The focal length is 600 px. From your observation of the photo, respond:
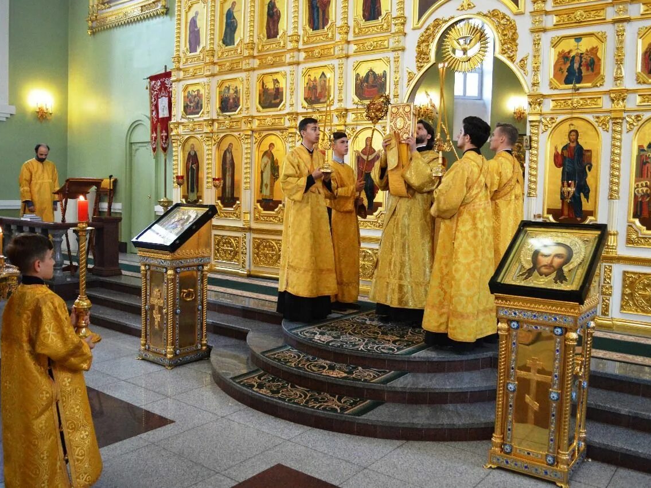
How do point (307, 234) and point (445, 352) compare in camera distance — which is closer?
point (445, 352)

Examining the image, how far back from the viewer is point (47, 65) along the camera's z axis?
14.6 m

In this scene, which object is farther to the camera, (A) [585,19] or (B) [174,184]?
(B) [174,184]

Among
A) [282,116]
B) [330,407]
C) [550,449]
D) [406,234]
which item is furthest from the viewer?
[282,116]

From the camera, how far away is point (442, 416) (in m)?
4.51

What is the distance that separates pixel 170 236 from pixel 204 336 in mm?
1157

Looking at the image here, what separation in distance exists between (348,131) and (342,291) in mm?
3059

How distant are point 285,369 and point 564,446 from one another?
2409 mm

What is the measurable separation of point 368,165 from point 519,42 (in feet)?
8.45

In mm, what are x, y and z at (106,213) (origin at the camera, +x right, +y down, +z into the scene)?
(-4966, -702, 13627)

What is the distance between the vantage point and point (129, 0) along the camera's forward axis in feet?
43.5

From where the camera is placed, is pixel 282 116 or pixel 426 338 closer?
pixel 426 338

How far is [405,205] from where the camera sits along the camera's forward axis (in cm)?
592

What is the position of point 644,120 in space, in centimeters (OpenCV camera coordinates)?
(347, -134, 652)

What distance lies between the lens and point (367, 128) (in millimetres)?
8679

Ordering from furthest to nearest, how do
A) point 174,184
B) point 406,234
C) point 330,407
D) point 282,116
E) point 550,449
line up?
point 174,184, point 282,116, point 406,234, point 330,407, point 550,449

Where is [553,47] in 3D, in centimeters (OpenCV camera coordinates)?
(269, -231, 708)

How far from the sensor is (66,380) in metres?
3.06

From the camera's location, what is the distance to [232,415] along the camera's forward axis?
488 centimetres

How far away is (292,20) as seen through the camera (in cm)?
956

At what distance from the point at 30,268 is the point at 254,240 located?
7180mm

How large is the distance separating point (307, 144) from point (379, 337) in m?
2.16

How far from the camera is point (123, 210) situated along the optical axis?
530 inches
